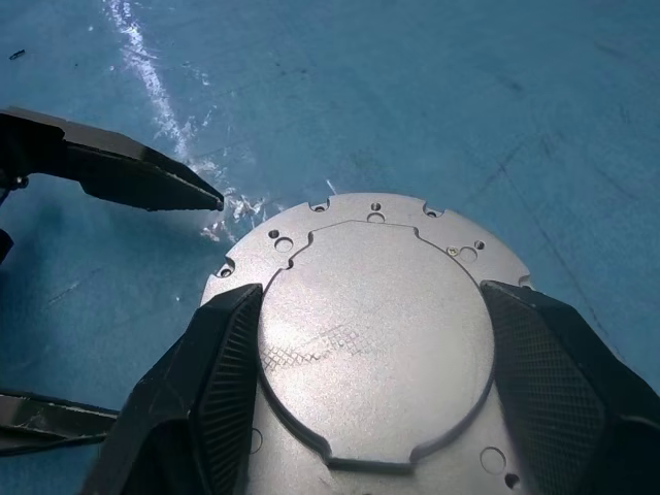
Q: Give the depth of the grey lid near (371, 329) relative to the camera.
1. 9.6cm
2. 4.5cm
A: 1
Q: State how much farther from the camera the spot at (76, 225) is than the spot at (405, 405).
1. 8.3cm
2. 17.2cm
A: 1
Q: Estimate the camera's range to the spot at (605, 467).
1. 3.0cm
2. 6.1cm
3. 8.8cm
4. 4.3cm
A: 2
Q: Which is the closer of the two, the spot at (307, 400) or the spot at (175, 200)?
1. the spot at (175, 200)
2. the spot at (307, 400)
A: 2
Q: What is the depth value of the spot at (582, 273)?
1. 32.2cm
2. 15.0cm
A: 2
